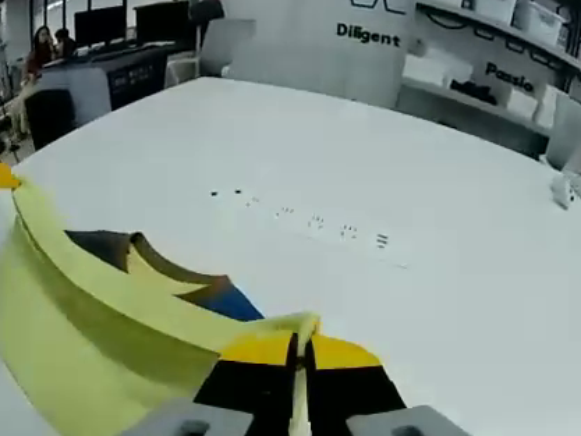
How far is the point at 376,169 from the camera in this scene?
0.490m

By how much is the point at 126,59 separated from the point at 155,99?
4.782ft

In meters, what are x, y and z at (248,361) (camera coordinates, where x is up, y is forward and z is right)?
(-0.048, 0.089, -0.014)

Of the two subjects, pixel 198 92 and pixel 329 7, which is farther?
pixel 329 7

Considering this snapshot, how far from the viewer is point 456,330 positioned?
24.7 cm

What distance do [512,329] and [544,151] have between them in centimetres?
255.7

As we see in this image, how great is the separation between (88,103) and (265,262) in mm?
2236

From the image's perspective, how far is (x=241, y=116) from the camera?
63.5 centimetres

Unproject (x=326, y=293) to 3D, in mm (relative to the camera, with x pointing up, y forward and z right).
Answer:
(-74, 281, 35)

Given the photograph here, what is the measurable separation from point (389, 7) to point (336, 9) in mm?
442

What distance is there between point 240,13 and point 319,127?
2066 millimetres

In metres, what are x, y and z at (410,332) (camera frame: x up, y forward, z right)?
(-0.110, 0.248, 0.112)

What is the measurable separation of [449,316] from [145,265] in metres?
0.318

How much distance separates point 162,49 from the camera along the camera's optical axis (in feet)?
6.168

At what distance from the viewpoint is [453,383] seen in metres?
0.202

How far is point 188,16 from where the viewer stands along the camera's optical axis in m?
1.975

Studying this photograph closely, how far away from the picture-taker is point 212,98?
74.0 cm

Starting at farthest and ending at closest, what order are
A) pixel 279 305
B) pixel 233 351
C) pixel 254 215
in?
pixel 254 215 > pixel 279 305 > pixel 233 351

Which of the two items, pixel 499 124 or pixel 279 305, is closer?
pixel 279 305

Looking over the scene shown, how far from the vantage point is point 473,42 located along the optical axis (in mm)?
1705

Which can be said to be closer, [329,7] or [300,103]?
[300,103]

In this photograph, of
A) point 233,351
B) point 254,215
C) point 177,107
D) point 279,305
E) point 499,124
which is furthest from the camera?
point 499,124

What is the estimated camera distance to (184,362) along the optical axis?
18.6 cm
